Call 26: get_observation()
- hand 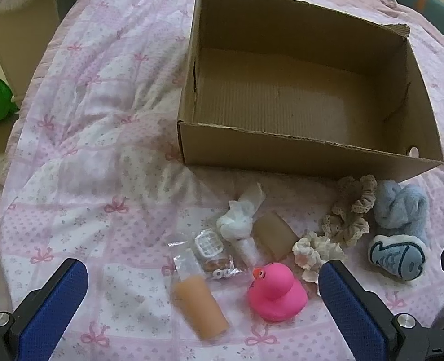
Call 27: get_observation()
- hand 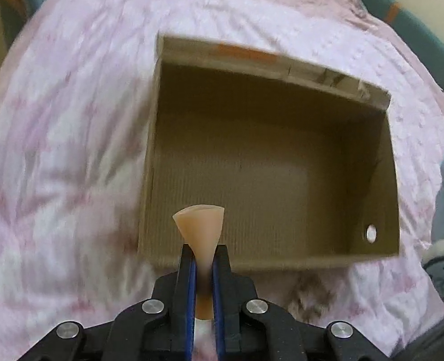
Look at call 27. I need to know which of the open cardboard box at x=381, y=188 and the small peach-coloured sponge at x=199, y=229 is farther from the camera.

The open cardboard box

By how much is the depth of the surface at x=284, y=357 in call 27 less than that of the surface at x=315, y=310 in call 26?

15.7 cm

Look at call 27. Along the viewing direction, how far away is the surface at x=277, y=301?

Roughly 29.5 cm

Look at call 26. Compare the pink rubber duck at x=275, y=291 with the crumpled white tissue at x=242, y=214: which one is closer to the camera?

The pink rubber duck

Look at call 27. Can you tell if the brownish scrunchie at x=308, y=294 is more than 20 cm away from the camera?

Yes

